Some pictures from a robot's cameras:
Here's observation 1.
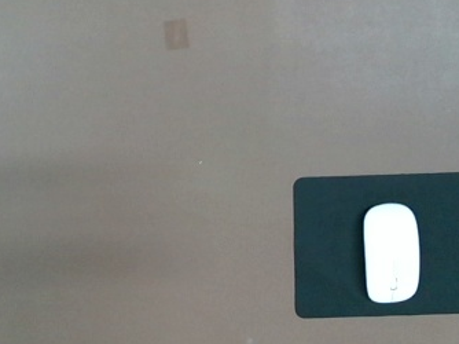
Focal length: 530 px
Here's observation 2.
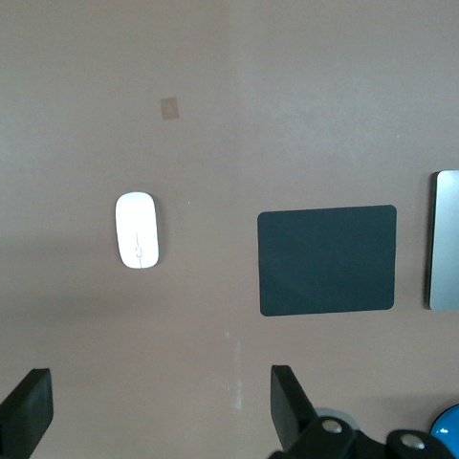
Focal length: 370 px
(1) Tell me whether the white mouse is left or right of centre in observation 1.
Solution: right
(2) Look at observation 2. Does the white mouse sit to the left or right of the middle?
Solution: left
